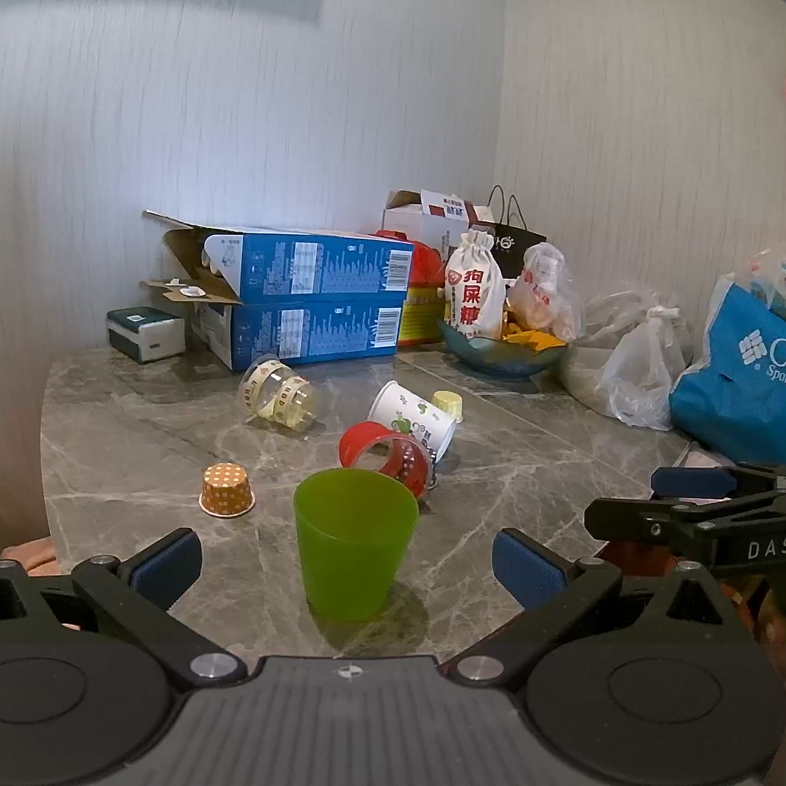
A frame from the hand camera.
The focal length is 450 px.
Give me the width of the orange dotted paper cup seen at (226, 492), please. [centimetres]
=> Probably around 4 centimetres.
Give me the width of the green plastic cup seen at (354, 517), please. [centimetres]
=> Probably around 7 centimetres.
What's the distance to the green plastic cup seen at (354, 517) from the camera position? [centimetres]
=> 29 centimetres from the camera.
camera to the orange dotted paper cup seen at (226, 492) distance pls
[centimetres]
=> Estimated at 36 centimetres.
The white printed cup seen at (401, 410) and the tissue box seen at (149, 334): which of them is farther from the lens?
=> Looks like the tissue box.
